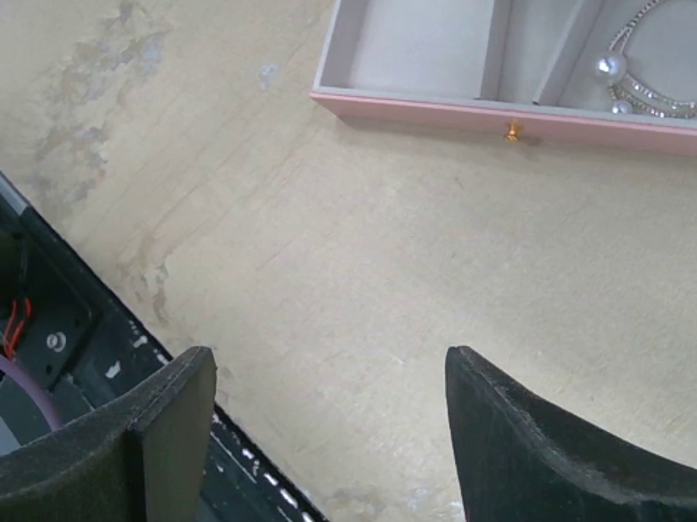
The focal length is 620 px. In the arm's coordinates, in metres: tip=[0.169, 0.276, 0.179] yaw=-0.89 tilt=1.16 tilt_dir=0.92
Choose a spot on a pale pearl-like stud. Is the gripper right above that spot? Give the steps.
Pale pearl-like stud: pixel (611, 62)
Spot straight below the gripper: (501, 389)
Offset right in the image ~ 0.062 m
Offset up in the image ~ 0.144 m
Image right, in the arm's axes = (cos(yaw), sin(yaw)) = (cos(-0.89), sin(-0.89)) = (0.629, -0.777)
Image up, in the arm's axes = (-sin(yaw), cos(yaw)) = (0.777, 0.629)
Move = offset right * image right + offset up * image up = 0.062 * (0.629, -0.777) + 0.144 * (0.777, 0.629) = (0.151, 0.042) m
Goal = tip + move = (0.169, 0.276) + (0.151, 0.042) = (0.320, 0.318) m
Distance to move = sqrt(0.151**2 + 0.042**2) = 0.157 m
Lined up (within 0.02 m)? 0.157 >= 0.02, so no
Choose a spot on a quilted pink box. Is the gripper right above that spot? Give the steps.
Quilted pink box: pixel (477, 23)
Spot straight below the gripper: (501, 389)
Offset right in the image ~ 0.000 m
Offset up in the image ~ 0.189 m
Image right, in the arm's axes = (cos(yaw), sin(yaw)) = (cos(-0.89), sin(-0.89)) = (0.629, -0.777)
Image up, in the arm's axes = (-sin(yaw), cos(yaw)) = (0.777, 0.629)
Move = offset right * image right + offset up * image up = 0.000 * (0.629, -0.777) + 0.189 * (0.777, 0.629) = (0.147, 0.119) m
Goal = tip + move = (0.169, 0.276) + (0.147, 0.119) = (0.316, 0.395) m
Distance to move = sqrt(0.147**2 + 0.119**2) = 0.189 m
Lined up (within 0.02 m)? 0.189 >= 0.02, so no
